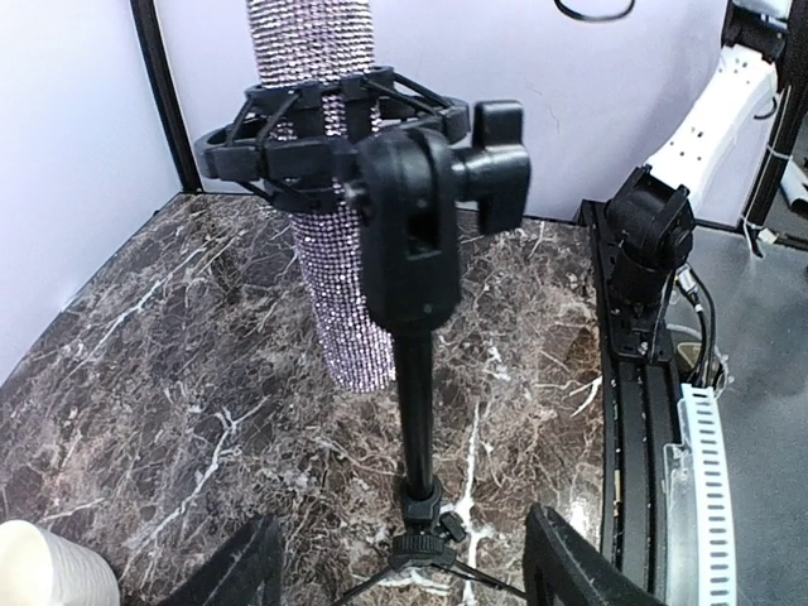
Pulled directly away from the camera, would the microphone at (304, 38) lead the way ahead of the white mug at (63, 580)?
no
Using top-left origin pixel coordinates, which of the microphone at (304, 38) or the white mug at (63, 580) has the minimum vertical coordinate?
the microphone
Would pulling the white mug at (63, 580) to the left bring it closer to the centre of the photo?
no
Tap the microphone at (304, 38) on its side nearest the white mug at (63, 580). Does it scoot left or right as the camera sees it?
right
